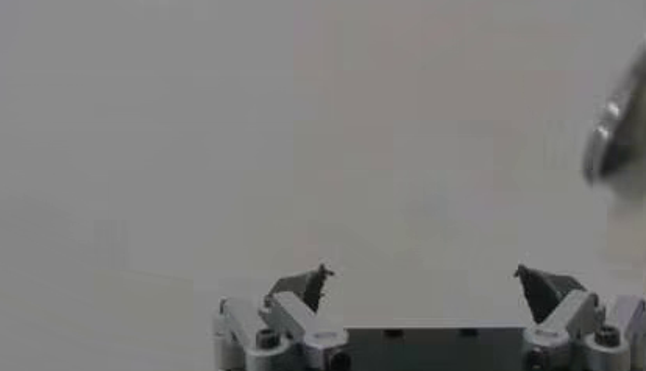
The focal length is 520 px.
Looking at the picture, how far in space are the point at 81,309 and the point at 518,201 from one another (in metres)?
0.51

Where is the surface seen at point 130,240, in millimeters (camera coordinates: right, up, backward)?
(-213, -61, -617)

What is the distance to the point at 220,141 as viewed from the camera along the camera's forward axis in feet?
2.01

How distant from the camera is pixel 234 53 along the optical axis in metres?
0.62

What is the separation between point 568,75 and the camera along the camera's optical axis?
22.51 inches

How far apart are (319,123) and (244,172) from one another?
4.03 inches

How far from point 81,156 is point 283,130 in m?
0.23

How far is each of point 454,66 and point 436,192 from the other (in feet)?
0.50

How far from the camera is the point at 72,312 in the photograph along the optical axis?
62.5 cm

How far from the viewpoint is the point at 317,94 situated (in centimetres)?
60.7

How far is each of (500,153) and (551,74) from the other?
0.12 metres

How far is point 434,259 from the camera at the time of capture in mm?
592

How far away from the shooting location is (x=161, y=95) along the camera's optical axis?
2.032ft

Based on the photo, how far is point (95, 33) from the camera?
24.74 inches

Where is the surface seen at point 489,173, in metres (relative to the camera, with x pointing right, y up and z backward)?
(0.195, 0.013, -0.582)

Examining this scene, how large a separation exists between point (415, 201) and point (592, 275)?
230 mm

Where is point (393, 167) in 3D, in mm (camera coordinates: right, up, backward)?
(84, 21, -594)

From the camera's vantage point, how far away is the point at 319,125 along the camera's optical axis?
605 mm
